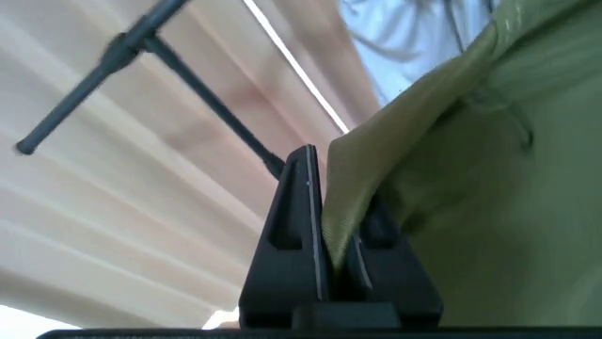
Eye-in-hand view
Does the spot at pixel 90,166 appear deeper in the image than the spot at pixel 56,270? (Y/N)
N
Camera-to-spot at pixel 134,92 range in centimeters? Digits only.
74.0
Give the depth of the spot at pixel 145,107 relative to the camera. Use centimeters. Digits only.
76.8
